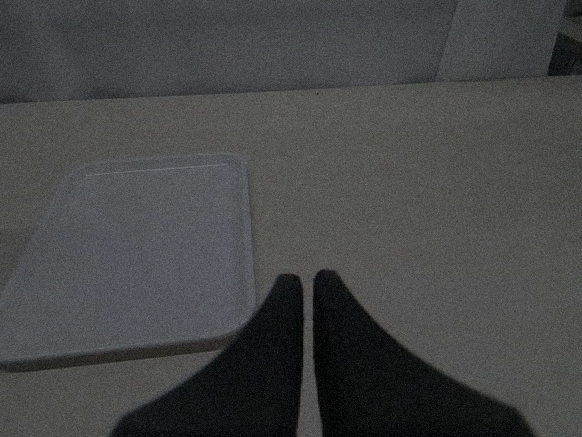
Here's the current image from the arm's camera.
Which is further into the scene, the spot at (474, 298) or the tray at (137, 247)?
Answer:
The tray at (137, 247).
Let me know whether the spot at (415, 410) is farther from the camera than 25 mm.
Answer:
Yep.
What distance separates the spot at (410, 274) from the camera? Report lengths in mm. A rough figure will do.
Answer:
376 mm.
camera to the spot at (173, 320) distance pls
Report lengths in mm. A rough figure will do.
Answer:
340 mm.
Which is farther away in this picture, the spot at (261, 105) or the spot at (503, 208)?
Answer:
The spot at (261, 105).
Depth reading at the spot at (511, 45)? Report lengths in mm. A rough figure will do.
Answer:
706 mm.
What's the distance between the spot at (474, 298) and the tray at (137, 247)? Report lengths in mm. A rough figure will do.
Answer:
290 mm.
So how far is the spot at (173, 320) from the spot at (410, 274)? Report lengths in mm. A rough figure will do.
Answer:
194 mm.
